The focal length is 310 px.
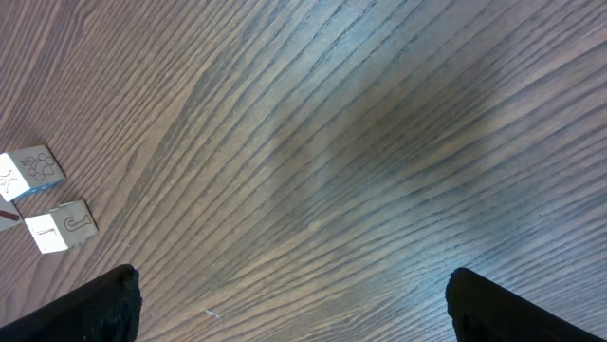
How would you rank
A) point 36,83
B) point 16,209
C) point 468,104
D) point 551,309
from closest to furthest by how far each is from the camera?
point 468,104
point 551,309
point 36,83
point 16,209

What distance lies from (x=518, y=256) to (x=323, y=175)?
12.3cm

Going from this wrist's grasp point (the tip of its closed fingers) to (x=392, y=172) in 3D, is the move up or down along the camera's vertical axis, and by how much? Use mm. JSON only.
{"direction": "up", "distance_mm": 33}

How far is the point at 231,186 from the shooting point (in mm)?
213

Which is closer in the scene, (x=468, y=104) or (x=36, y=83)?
(x=468, y=104)

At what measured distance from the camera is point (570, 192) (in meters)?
0.161

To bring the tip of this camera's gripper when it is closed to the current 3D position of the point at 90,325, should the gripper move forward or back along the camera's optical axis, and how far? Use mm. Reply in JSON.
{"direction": "back", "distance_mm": 22}

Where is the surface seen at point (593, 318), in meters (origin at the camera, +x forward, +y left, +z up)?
(0.178, -0.170, -0.086)

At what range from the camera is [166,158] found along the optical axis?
0.220 m

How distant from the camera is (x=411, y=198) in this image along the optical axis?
18.3cm

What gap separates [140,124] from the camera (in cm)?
21.7

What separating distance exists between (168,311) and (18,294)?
0.188m

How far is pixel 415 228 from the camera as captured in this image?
18.8 cm

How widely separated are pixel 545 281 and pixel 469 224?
0.055 metres

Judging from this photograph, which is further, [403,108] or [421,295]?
[421,295]

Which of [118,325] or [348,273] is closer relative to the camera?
[118,325]

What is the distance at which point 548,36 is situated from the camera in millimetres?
143

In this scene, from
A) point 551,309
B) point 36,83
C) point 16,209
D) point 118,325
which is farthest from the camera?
point 16,209

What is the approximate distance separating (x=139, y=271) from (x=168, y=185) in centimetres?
9.3

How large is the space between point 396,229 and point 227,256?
0.415 feet

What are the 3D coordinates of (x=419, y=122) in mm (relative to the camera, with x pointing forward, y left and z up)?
(169, -66, 26)

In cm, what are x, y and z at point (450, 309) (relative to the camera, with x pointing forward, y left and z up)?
(9.4, -4.6, -4.3)

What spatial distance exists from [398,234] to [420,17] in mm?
123

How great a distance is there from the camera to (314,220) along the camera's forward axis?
20.5 centimetres

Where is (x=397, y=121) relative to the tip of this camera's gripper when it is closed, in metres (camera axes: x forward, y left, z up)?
(0.077, -0.054, 0.062)

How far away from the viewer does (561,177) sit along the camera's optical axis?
16.0 cm

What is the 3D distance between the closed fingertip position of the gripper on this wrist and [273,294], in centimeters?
15.2
